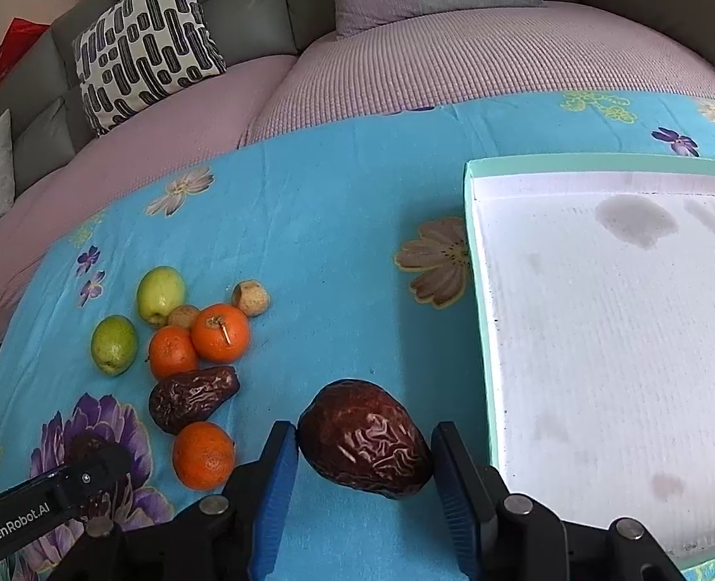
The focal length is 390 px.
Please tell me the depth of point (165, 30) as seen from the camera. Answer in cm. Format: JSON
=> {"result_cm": 65.7}
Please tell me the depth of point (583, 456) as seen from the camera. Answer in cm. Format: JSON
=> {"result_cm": 13.4}
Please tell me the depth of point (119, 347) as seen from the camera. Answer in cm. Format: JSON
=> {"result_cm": 24.1}
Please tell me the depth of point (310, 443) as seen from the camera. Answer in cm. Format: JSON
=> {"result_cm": 10.7}
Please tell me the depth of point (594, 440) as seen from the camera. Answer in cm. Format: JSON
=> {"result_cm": 13.7}
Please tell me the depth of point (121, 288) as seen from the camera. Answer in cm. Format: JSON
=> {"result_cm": 31.2}
